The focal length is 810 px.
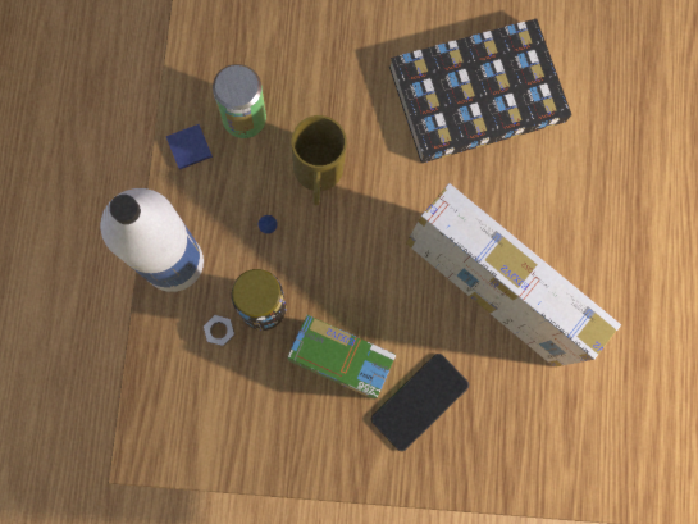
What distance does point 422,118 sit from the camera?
1203mm

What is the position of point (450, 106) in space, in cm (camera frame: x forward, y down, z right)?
(120.8, -23.1, 15.1)

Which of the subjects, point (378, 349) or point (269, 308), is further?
point (378, 349)

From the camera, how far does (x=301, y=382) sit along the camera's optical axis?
3.783 ft

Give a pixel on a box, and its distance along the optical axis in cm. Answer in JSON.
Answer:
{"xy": [341, 358], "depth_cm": 108.8}

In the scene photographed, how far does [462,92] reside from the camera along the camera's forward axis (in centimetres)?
121.3

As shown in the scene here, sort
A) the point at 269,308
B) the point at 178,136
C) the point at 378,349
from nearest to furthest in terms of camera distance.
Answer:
the point at 269,308, the point at 378,349, the point at 178,136

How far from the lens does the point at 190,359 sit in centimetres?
115.2

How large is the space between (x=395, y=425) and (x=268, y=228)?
0.335m

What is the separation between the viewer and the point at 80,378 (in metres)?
2.016

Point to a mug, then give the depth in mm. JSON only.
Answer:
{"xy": [318, 149], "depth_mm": 1215}

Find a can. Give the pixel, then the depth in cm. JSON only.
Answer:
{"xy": [240, 100], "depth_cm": 109.9}

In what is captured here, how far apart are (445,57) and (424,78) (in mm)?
47

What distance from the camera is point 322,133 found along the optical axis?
1171 mm

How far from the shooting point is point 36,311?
2042 millimetres

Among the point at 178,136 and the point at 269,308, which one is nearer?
the point at 269,308

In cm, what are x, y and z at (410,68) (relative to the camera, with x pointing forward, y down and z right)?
(121.7, -28.9, 9.2)

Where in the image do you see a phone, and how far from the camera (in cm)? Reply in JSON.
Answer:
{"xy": [419, 402], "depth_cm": 114.7}

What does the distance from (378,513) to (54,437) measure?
81.9 cm

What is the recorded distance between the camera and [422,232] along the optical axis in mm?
1089

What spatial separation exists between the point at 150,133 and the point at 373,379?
1.292 m
